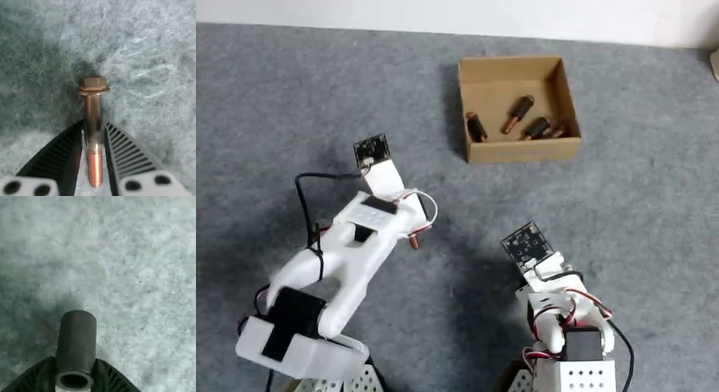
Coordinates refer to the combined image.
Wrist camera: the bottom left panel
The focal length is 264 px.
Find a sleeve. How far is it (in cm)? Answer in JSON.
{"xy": [77, 340], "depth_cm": 11.9}
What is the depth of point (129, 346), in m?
0.15
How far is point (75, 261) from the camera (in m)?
0.14
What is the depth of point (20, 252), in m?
0.14
